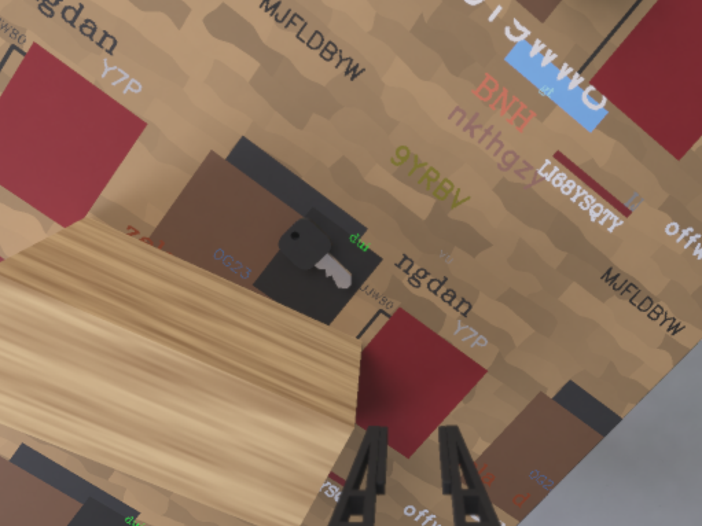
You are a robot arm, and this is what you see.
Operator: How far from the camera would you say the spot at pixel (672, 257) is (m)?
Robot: 0.275 m.
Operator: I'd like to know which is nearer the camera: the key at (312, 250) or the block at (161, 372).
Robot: The block.
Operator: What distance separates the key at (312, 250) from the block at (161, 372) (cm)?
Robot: 8.6 cm.
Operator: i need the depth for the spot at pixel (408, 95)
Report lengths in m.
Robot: 0.259 m.
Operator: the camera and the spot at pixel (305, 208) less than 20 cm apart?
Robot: No.
